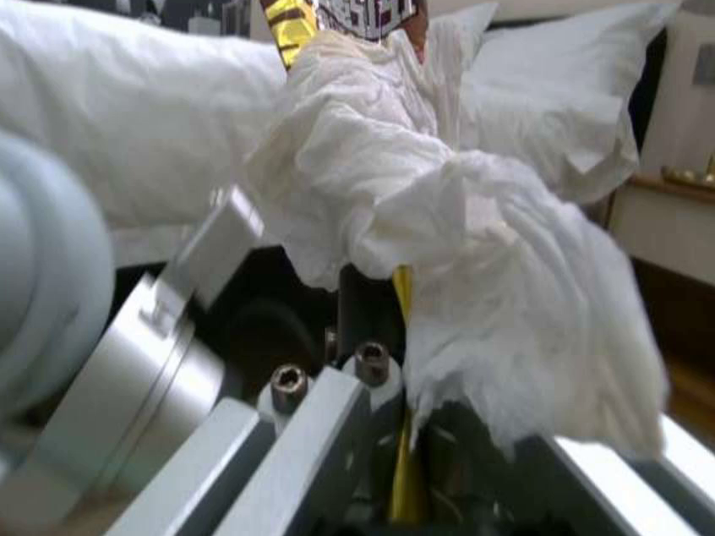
> How far into the scene is pixel (630, 75), counting from the camera?
(A) 134 cm
(B) 387 cm
(C) 79 cm
(D) 228 cm
(A) 134 cm
> I'm trying to tell which is farther from the camera, pixel (684, 363) or pixel (641, 143).
(A) pixel (641, 143)
(B) pixel (684, 363)
(A) pixel (641, 143)
> Is pixel (649, 121) nearer the camera than pixel (634, 207), or is it the reverse?
(A) pixel (649, 121)
(B) pixel (634, 207)
(B) pixel (634, 207)
> What distance separates pixel (103, 155) from the camera?
(A) 103 cm
(B) 50 cm
(B) 50 cm
> Find the depth of pixel (6, 64).
(A) 44 cm
(B) 22 cm
(C) 31 cm
(A) 44 cm
> Distance from pixel (641, 143) to pixel (6, 64)?
(A) 765 cm
(B) 172 cm
(C) 363 cm
(D) 82 cm
(B) 172 cm
